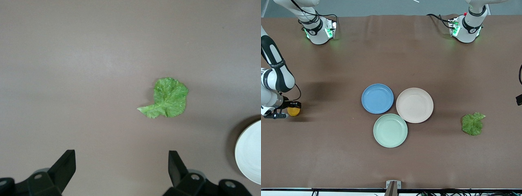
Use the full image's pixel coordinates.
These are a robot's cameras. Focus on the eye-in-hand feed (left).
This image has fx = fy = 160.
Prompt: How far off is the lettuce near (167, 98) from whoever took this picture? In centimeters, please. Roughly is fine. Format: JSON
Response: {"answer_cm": 51}

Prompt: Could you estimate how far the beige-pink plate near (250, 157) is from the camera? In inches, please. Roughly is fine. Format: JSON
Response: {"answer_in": 20}

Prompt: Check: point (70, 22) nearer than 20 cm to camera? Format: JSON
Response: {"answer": false}

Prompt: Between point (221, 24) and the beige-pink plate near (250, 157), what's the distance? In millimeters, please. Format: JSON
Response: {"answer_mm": 426}

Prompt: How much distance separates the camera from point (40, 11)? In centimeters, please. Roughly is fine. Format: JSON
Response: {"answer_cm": 53}

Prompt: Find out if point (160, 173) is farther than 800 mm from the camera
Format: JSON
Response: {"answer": false}

